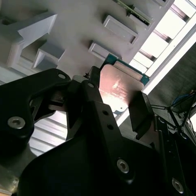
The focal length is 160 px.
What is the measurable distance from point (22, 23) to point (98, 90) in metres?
0.12

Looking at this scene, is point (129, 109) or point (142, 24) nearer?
point (129, 109)

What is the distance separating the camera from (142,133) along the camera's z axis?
0.12m

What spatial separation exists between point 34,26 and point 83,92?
0.13 m

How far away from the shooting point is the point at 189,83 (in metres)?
1.24

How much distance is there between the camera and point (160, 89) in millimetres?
1289

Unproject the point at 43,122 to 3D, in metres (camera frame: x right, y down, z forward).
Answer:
(-0.127, 0.059, 0.387)

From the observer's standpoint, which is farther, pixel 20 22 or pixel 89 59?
pixel 89 59

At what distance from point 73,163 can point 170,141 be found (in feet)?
0.20

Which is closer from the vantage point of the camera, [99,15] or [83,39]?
[99,15]

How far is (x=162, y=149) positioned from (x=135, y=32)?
0.690 ft

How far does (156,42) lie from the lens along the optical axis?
0.887 ft

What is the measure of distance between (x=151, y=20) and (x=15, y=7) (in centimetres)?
20.3

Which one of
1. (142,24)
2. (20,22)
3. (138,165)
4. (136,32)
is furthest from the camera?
(136,32)

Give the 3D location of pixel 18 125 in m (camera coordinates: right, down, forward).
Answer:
(-0.031, 0.011, 0.065)

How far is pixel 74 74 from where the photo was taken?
1.003ft

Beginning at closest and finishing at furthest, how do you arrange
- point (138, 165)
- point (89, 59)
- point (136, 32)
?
point (138, 165), point (136, 32), point (89, 59)

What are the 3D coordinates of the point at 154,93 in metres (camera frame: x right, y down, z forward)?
(0.470, -0.035, 1.313)

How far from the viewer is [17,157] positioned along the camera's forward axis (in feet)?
0.20

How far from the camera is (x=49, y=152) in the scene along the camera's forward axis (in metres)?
0.06

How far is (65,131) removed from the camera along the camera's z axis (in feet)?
1.31

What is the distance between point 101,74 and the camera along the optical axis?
5.51 inches

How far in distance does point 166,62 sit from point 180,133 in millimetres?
215
